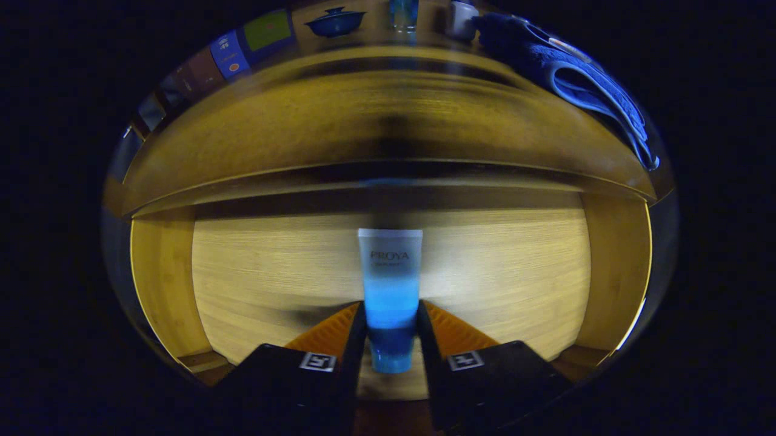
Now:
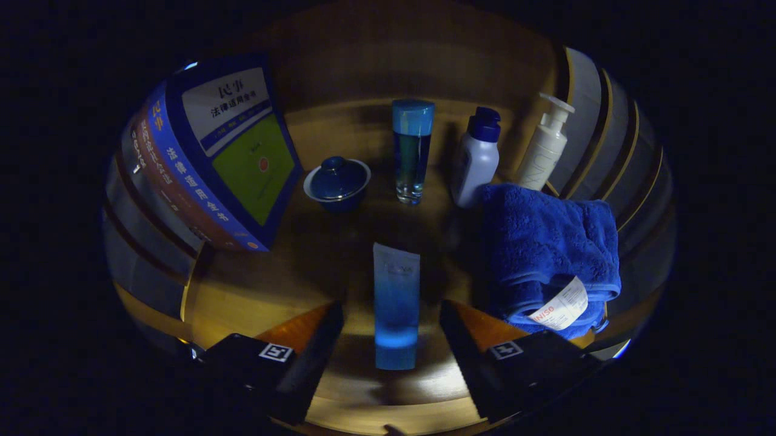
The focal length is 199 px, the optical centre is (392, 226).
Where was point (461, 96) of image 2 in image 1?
out of view
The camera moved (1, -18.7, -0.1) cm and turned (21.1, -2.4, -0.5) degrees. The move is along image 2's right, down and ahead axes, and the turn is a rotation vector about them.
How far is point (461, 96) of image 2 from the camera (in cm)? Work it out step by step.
In image 1: out of view, so can't triangulate
Estimated depth ≈ 17.2 cm
